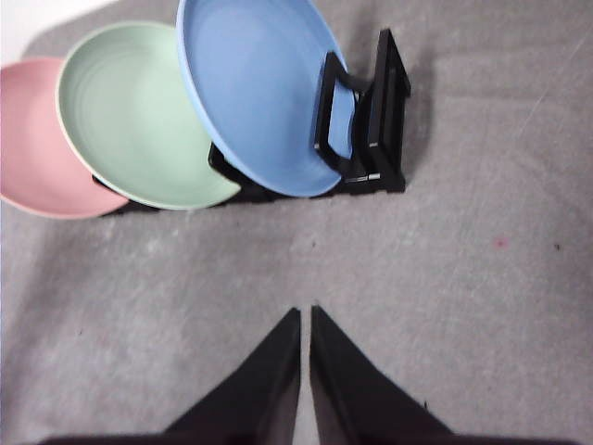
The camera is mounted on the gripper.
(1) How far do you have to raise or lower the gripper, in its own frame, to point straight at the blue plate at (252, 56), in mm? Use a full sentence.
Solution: In the end effector's frame, the vertical correction needed to align with the blue plate at (252, 56) is 74 millimeters up.
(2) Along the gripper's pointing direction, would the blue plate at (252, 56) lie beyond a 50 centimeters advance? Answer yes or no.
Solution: no
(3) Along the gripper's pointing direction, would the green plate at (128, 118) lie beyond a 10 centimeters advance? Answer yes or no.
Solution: yes
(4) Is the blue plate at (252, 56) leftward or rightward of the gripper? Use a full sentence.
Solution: With the gripper as reference, the blue plate at (252, 56) sits to the left.
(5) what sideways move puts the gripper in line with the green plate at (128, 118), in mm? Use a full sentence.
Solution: To be in line with the green plate at (128, 118), the fingertips should slide 172 millimeters to the left.
